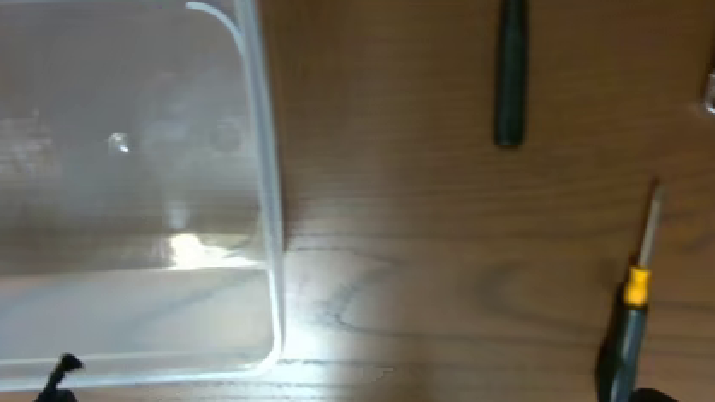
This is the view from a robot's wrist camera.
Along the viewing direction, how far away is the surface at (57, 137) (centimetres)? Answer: Approximately 31.7 cm.
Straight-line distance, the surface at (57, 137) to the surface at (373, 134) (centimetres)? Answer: Approximately 18.2 cm.
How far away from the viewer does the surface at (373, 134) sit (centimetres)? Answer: Approximately 31.8 cm.
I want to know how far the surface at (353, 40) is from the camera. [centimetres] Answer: Approximately 30.4 cm.
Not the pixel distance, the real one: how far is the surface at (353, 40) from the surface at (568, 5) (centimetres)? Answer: Approximately 11.5 cm.
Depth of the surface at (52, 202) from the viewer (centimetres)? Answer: Approximately 32.8 cm.
